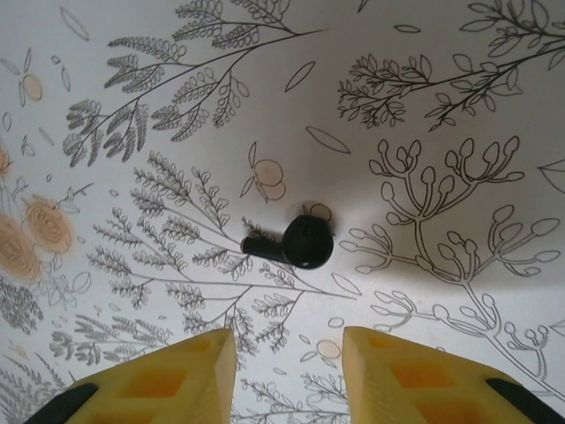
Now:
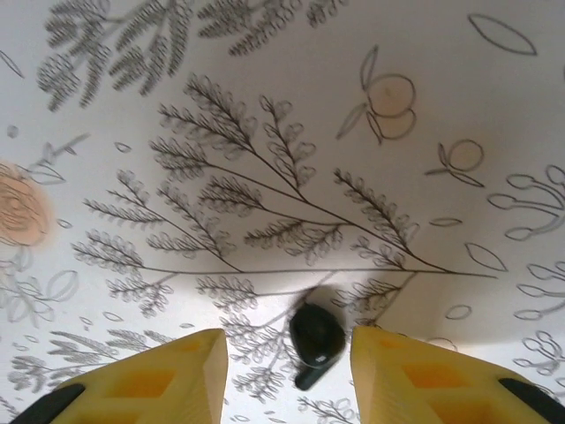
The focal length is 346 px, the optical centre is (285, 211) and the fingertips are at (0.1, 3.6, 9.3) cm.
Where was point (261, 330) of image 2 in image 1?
[210, 324]
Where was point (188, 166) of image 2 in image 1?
[153, 208]
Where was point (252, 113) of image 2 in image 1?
[188, 177]
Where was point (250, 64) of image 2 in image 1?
[183, 147]
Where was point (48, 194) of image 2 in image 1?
[71, 220]
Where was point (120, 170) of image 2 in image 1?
[113, 208]
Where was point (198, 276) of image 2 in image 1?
[166, 282]
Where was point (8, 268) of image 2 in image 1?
[47, 268]
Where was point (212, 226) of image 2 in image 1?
[171, 249]
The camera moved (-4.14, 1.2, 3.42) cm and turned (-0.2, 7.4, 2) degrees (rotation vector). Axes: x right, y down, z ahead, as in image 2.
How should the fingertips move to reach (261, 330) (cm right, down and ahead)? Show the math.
Match in image 1: (210, 324)
Lens distortion: small
With the camera's turn undone = (210, 324) rotated by (0.2, -7.4, -2) degrees = (166, 330)
Disparity in x = 166 - 261 = -95 px
Pixels from centre = 166 - 285 = -119 px
Depth = (focal length × move right - pixels from centre × move ahead) / disparity = (346 × (-4.14) - (-119) × 3.42) / (-95) = (-1432.44 - (-406.98)) / (-95) = -1025.46 / (-95) = 10.8 cm
Right of the camera = (x - centre x) × depth / focal length = (261 - 285) × 10.8 / 346 = -0.7 cm
Down from the camera = (y - centre y) × depth / focal length = (330 - 211) × 10.8 / 346 = 3.7 cm
Offset = (right, down, depth) - fingertips = (-0.7, 3.7, 10.8) - (0.1, 3.6, 9.3) = (-0.8, 0.1, 1.5) cm
Between the fingers? maybe
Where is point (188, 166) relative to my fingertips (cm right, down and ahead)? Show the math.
Match in image 1: (153, 208)
Lens distortion: small
With the camera's turn undone = (153, 208) rotated by (0.2, -7.4, -2) degrees = (99, 212)
Disparity in x = 99 - 188 = -89 px
Pixels from centre = 99 - 285 = -186 px
Depth = (focal length × move right - pixels from centre × move ahead) / disparity = (346 × (-4.14) - (-186) × 3.42) / (-89) = (-1432.44 - (-636.12)) / (-89) = -796.32 / (-89) = 8.9 cm
Right of the camera = (x - centre x) × depth / focal length = (188 - 285) × 8.9 / 346 = -2.5 cm
Down from the camera = (y - centre y) × depth / focal length = (166 - 211) × 8.9 / 346 = -1.2 cm
Offset = (right, down, depth) - fingertips = (-2.5, -1.2, 8.9) - (0.1, 3.6, 9.3) = (-2.6, -4.8, -0.4) cm
Between the fingers? no
